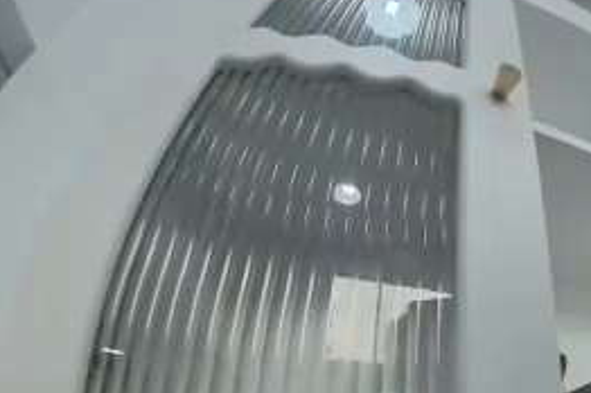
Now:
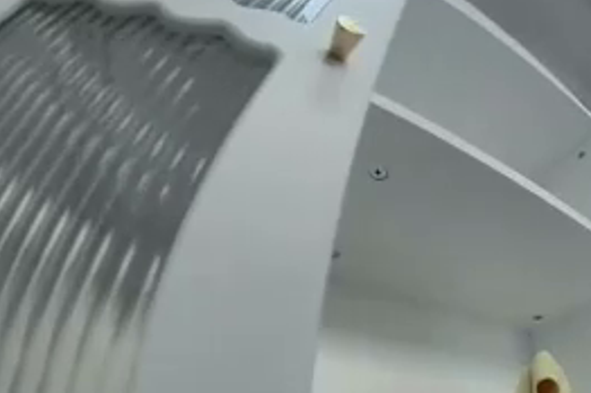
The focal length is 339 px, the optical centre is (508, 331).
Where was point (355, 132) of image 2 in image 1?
[534, 160]
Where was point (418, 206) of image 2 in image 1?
[557, 201]
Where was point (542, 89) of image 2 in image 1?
out of view
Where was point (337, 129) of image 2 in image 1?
[522, 161]
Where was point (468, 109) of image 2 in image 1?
[567, 98]
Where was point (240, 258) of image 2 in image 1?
[499, 263]
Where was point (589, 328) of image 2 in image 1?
out of view
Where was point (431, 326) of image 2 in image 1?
[561, 297]
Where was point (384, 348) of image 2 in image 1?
hidden
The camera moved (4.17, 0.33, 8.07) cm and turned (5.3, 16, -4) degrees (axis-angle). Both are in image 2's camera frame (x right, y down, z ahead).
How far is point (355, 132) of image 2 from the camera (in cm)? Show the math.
Match in image 1: (534, 160)
Lens distortion: too large to triangulate
Depth by eye ~ 15.7 cm
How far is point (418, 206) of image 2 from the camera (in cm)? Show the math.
Match in image 1: (557, 201)
Lens distortion: too large to triangulate
Depth by eye ~ 29.0 cm
